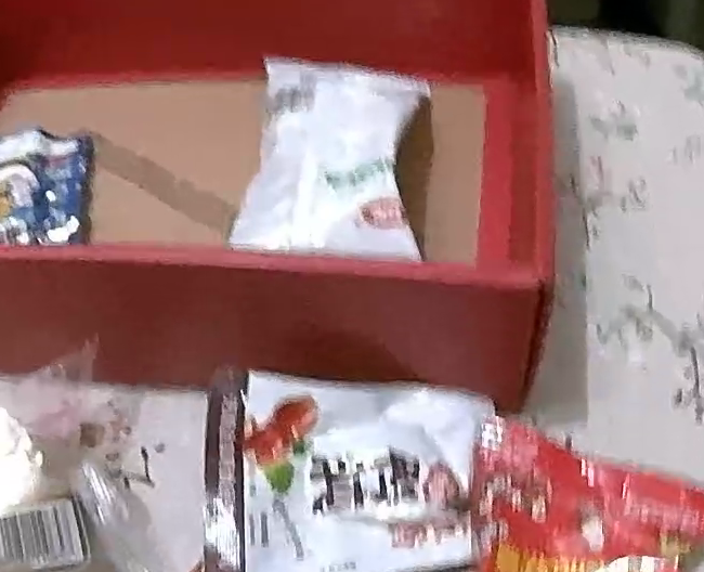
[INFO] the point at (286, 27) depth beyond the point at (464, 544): 5.6 inches
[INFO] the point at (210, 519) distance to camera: 8.7 inches
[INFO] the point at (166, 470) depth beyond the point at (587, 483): 1.4 inches
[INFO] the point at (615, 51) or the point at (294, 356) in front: The point at (294, 356)
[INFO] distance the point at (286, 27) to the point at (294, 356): 7.2 inches
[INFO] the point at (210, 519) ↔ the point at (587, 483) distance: 4.3 inches
